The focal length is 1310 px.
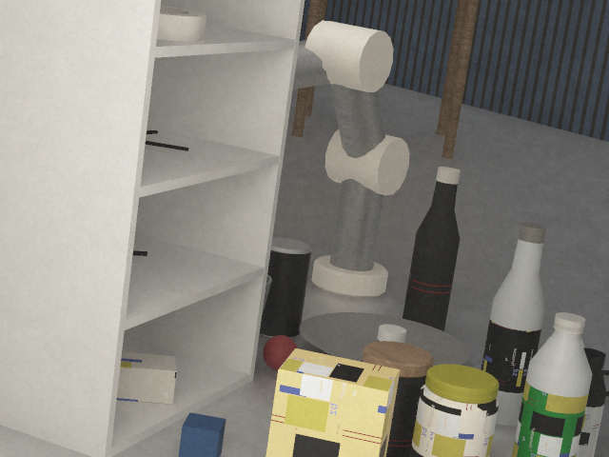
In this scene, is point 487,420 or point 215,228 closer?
point 487,420

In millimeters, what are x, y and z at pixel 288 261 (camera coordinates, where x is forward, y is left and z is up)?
(1671, 20, -42)

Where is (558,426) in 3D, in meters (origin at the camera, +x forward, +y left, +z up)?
(1.312, -0.253, -0.197)

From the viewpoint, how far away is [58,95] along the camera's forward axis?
1.226 metres

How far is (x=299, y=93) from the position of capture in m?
3.265

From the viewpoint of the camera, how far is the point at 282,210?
2442mm

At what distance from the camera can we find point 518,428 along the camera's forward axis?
4.412 feet

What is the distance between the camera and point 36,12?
1.223 metres

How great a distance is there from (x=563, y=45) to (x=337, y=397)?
317.1 cm

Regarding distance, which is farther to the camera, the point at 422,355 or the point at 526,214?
the point at 526,214

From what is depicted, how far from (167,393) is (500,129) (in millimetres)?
2668

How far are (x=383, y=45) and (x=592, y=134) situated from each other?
2.350 meters

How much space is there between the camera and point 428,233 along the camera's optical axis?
1770 millimetres

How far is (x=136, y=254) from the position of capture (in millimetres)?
1471

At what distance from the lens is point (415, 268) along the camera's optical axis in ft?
5.866

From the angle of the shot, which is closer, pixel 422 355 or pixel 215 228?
pixel 422 355

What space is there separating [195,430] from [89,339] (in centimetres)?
13.8

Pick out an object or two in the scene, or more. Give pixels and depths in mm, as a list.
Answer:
- jar [456,413]: 1222 mm
- can [285,288]: 1680 mm
